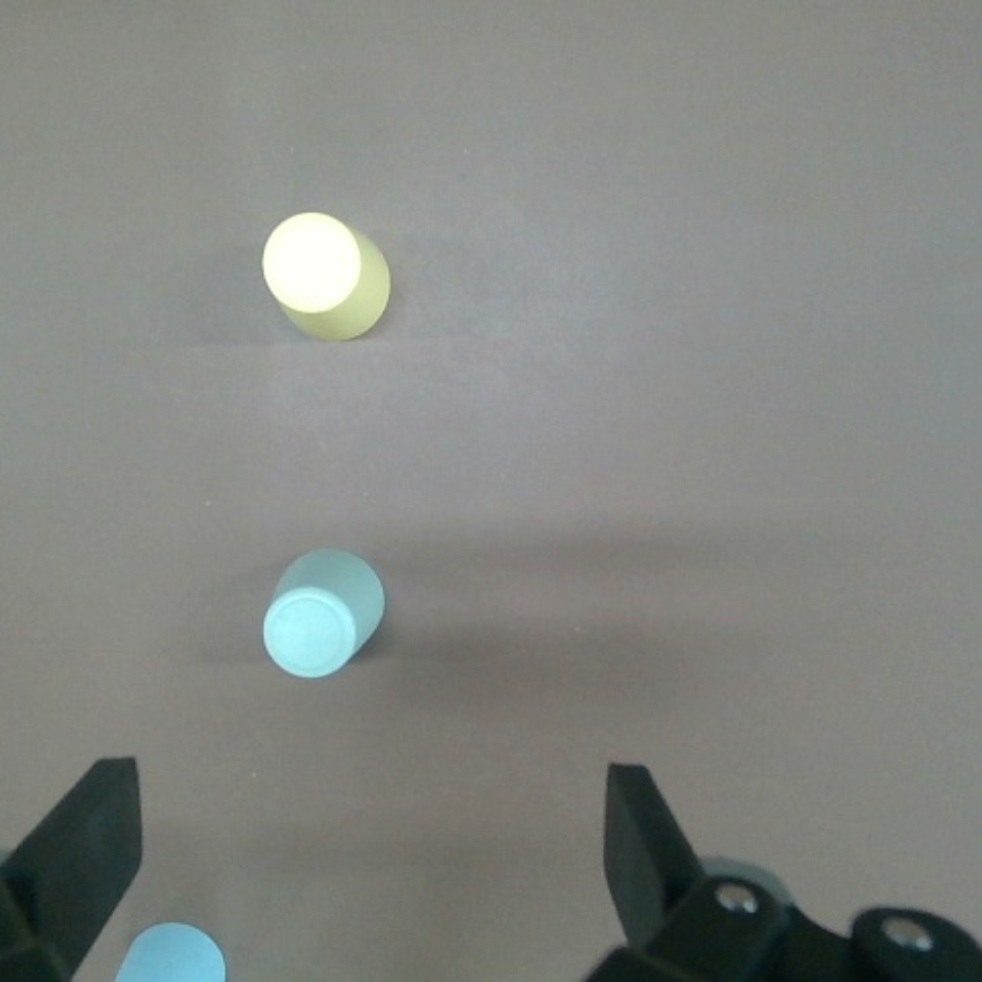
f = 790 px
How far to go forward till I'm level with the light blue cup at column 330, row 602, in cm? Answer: 30.4 centimetres
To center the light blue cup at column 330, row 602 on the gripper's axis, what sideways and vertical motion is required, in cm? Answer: 4.7 centimetres left / 4.0 centimetres down
